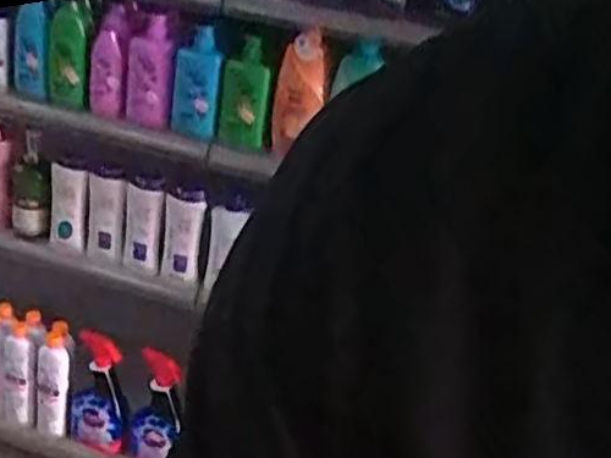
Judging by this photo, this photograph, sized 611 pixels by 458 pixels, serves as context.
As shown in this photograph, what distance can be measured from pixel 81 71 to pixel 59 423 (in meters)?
1.061

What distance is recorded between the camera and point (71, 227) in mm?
1917

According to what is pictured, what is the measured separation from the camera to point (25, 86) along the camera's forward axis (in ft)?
7.416

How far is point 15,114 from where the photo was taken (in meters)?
1.909

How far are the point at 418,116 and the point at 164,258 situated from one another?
1511 millimetres

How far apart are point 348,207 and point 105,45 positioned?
190.2 cm

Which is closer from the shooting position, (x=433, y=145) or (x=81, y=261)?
(x=433, y=145)

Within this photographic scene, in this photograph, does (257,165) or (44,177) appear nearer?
(257,165)

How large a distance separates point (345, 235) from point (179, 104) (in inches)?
57.65

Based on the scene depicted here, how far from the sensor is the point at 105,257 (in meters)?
1.894

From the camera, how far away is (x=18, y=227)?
173.8 cm

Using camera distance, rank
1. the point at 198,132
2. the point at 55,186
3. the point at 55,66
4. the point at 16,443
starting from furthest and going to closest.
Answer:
1. the point at 55,66
2. the point at 55,186
3. the point at 16,443
4. the point at 198,132

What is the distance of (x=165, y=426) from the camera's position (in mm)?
1786

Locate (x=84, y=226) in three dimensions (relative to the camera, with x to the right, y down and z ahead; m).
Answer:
(-0.543, -0.006, 2.012)

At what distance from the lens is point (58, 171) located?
1950mm

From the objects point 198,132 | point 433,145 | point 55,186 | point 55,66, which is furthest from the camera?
point 55,66

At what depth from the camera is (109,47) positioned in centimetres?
209.4

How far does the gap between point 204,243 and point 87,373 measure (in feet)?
1.282

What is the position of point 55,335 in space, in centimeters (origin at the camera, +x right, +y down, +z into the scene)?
(-56.8, 24.2, 185.4)

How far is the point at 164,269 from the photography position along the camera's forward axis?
5.892 feet

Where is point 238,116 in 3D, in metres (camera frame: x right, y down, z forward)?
(-0.133, -0.225, 1.652)

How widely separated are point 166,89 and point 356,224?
1.586m
